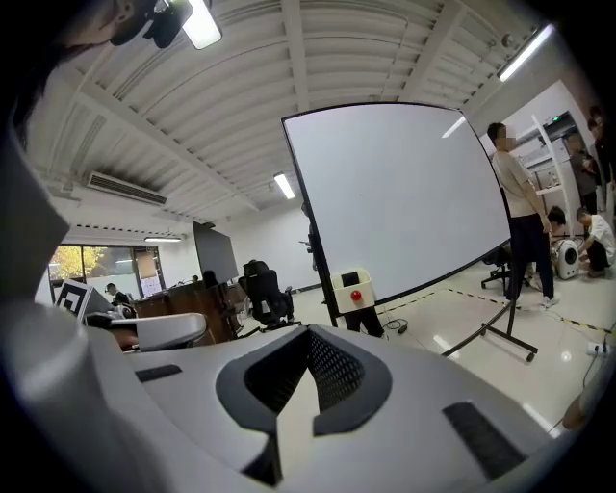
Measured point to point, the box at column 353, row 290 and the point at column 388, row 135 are 0.68 m apart.
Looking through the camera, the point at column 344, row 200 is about 0.52 m away.
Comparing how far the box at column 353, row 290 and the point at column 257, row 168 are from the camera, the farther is the point at column 257, row 168.
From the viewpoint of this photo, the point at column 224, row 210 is 3.59 m away.
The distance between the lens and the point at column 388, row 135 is 0.51 m.
